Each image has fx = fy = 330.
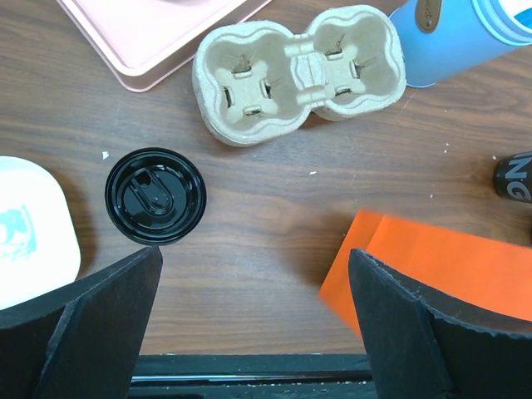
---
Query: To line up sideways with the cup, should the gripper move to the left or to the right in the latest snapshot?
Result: right
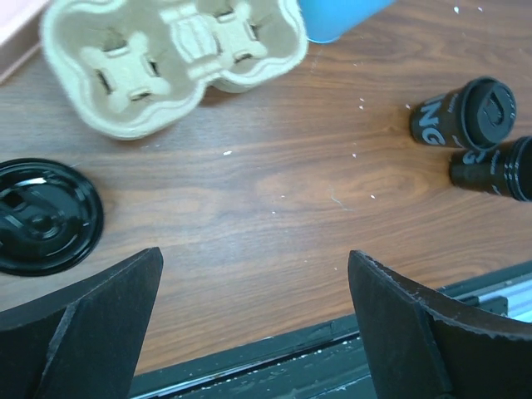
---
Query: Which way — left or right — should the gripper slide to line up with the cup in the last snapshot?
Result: right
